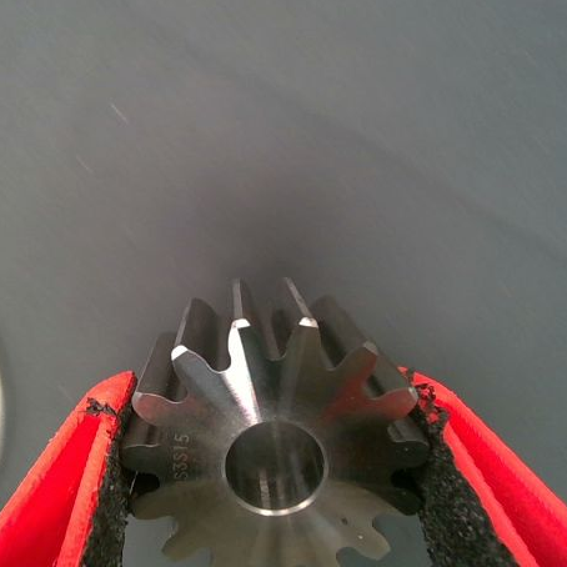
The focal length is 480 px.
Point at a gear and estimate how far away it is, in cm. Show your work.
Position in the image: (272, 436)
Edges: (131, 422), (411, 422)
Size in the image = 411 − 131 = 280 px
Actual size ≈ 4.6 cm
Depth = focal length × actual size / size in the image = 480 × 4.6 / 280 = 7.9 cm
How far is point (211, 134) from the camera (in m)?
0.154
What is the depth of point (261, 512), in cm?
7.6
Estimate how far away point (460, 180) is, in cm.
16.4
